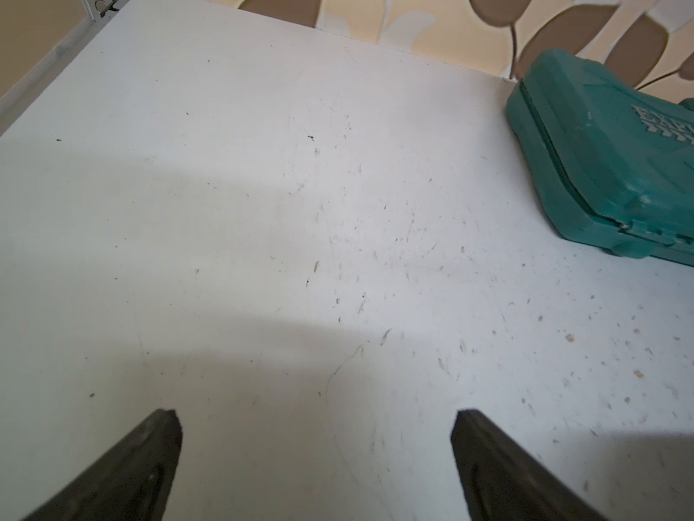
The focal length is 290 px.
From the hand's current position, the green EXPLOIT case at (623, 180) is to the right.
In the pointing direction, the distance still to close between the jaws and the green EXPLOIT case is 0.127 m.
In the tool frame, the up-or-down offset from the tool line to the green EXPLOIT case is 0.046 m up.
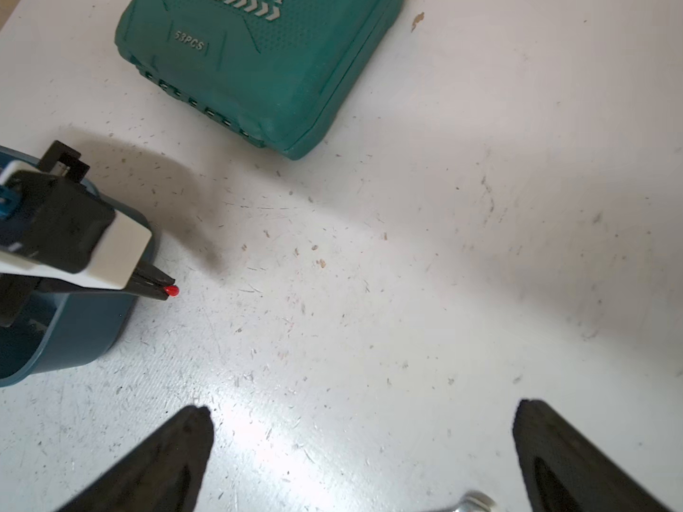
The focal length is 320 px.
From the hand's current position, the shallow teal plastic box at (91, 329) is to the left.
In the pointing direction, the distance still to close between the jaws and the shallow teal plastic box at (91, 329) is 0.144 m.
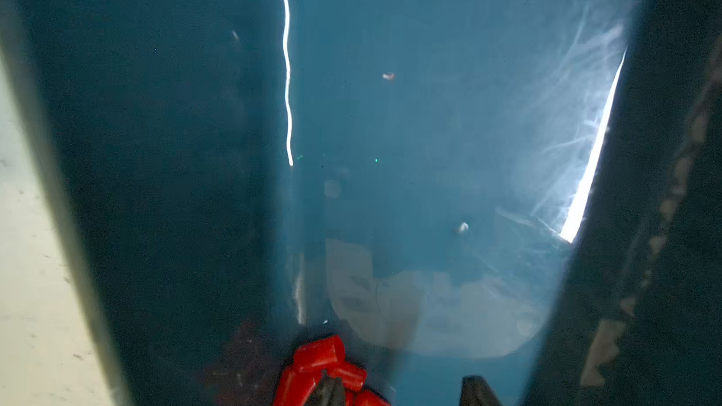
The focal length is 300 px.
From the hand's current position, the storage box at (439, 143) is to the right.
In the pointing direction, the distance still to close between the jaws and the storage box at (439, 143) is 0.044 m.
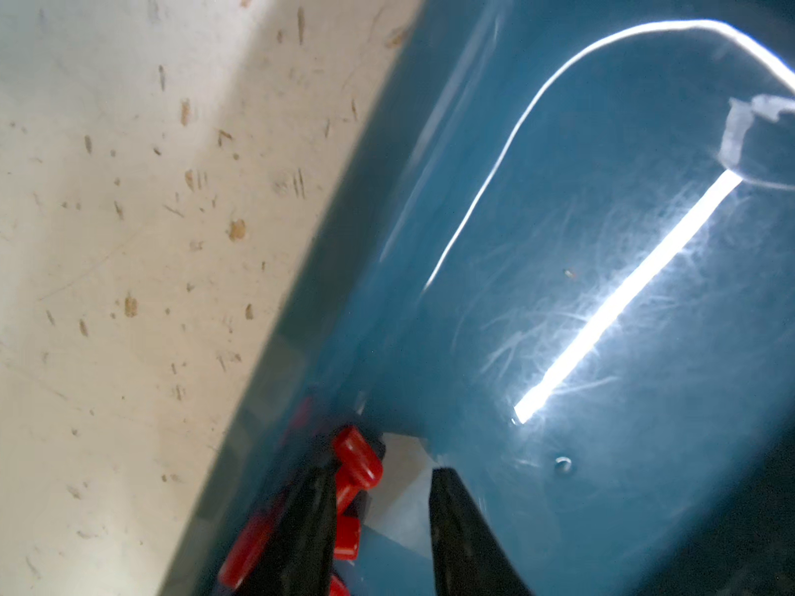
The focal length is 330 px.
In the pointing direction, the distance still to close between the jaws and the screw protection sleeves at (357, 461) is 0.007 m.
